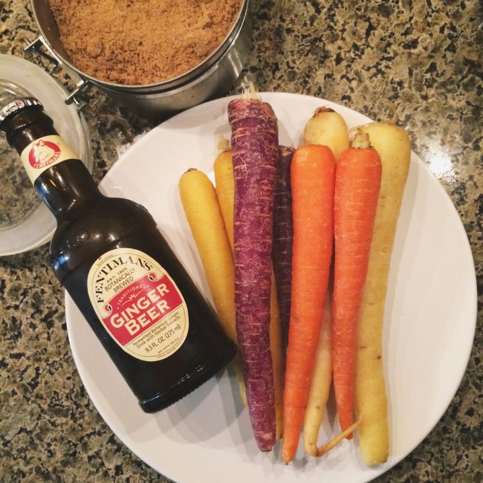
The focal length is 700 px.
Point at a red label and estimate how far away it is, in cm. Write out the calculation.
Pixel: (137, 303)
Edges: (103, 254), (172, 352)
Span in the image = sqrt((172 - 103)^2 + (352 - 254)^2) = 120 px
True span: about 6.7 cm
Distance = focal length * true span / span in the image = 700 * 6.7 / 120 = 39.1 cm
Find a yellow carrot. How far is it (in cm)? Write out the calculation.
Pixel: (376, 292)
Edges: (367, 461), (391, 125)
Span in the image = sqrt((391 - 367)^2 + (461 - 125)^2) = 337 px
True span: about 20.4 cm
Distance = focal length * true span / span in the image = 700 * 20.4 / 337 = 42.4 cm
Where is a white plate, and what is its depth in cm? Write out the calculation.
Pixel: (218, 405)
Edges: (69, 334), (473, 307)
Span in the image = sqrt((473 - 69)^2 + (334 - 307)^2) = 405 px
True span: about 25.6 cm
Distance = focal length * true span / span in the image = 700 * 25.6 / 405 = 44.2 cm
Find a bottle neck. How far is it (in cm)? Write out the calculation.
Pixel: (56, 177)
Edges: (19, 114), (82, 208)
Span in the image = sqrt((82 - 19)^2 + (208 - 114)^2) = 113 px
True span: about 6.4 cm
Distance = focal length * true span / span in the image = 700 * 6.4 / 113 = 39.6 cm
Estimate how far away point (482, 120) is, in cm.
46.8
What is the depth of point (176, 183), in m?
0.46
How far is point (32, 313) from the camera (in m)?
0.49
